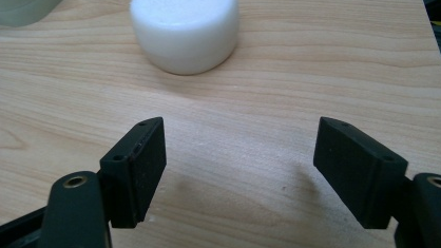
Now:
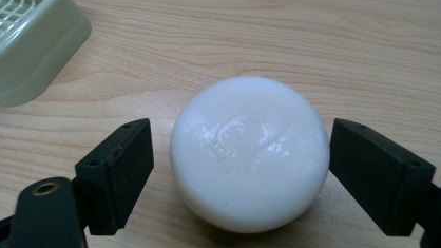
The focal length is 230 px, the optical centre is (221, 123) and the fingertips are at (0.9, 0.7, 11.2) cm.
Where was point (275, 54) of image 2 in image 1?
out of view
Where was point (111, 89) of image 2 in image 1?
[96, 12]
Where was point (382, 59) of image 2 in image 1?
out of view
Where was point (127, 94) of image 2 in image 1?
[108, 14]
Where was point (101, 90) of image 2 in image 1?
[89, 13]
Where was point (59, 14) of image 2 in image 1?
out of view
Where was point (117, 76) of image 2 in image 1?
[101, 4]
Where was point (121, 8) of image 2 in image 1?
out of view
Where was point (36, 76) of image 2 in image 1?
[39, 2]
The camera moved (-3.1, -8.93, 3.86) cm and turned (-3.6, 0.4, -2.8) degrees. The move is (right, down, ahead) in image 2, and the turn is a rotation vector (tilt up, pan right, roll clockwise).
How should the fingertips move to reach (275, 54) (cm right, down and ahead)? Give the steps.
Match in image 1: out of view, so can't triangulate
Depth by eye ≈ 15.6 cm
Right of the camera = (x − centre x) × depth / focal length = (275 − 221) × 15.6 / 230 = 3.7 cm
Down from the camera = (y − centre y) × depth / focal length = (54 − 123) × 15.6 / 230 = -4.7 cm
Offset = (right, down, depth) − fingertips = (3.7, -4.7, 15.6) − (0.9, 0.7, 11.2) = (2.8, -5.4, 4.4) cm
Would the fingertips close on that exact spot? no
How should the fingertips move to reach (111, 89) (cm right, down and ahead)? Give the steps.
Match in image 1: (96, 12)
Lens distortion: small
Without the rotation = (96, 12) rotated by (3.6, -0.4, 2.8) degrees = (96, -13)
Shift in y = -13 − 89 = -102 px
Pixels from centre = -13 − 123 = -136 px
Depth = (focal length × move down − pixels from centre × move ahead) / shift = (230 × (-8.93) − (-136) × 3.86) / (-102) = (-2053.9 − (-524.96)) / (-102) = -1528.94 / (-102) = 15.0 cm
Right of the camera = (x − centre x) × depth / focal length = (111 − 221) × 15.0 / 230 = -7.2 cm
Down from the camera = (y − centre y) × depth / focal length = (89 − 123) × 15.0 / 230 = -2.2 cm
Offset = (right, down, depth) − fingertips = (-7.2, -2.2, 15.0) − (0.9, 0.7, 11.2) = (-8.1, -2.9, 3.8) cm
Would the fingertips close on that exact spot? no
